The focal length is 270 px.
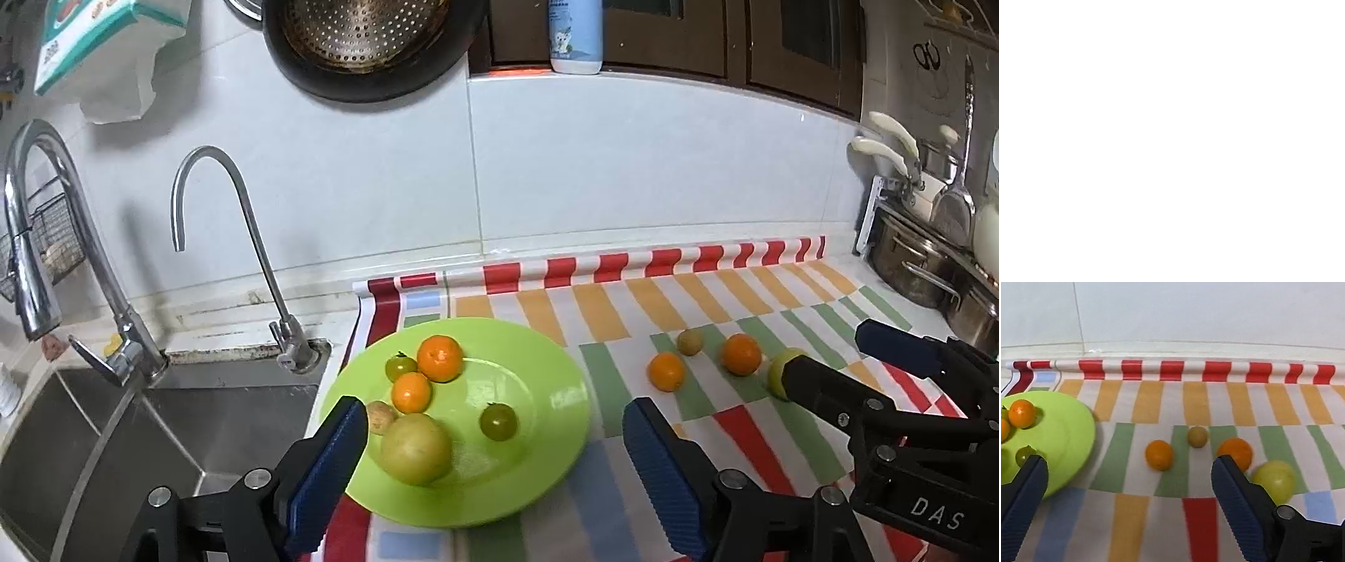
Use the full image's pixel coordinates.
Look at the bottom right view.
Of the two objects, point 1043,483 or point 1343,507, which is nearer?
point 1043,483

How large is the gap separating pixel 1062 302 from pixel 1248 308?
30.5 cm

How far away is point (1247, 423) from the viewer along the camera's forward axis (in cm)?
36.8

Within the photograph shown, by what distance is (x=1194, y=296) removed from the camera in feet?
1.24

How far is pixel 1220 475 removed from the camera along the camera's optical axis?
11.2 cm

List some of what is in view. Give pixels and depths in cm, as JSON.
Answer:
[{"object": "yellow-green fruit", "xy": [1275, 479], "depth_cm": 24.7}, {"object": "small tan fruit", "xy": [1197, 436], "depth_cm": 32.2}, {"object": "lime green plate", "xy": [1074, 428], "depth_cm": 33.2}]

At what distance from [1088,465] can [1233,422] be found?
0.658ft

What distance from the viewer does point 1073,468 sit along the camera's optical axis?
0.28 meters

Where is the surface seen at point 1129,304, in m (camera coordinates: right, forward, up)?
(-0.065, 0.384, 0.183)

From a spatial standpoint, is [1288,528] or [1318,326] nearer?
[1288,528]

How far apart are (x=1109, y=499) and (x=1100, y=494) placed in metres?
0.01

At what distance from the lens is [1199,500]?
0.27 meters

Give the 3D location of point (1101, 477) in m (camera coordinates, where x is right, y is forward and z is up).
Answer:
(-0.079, 0.290, -0.065)

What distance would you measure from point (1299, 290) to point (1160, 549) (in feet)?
1.35

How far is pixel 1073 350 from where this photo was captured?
437 mm

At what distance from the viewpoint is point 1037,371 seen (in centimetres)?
44.0

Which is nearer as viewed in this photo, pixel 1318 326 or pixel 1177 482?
pixel 1177 482

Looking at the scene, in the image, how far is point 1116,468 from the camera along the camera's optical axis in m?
0.30
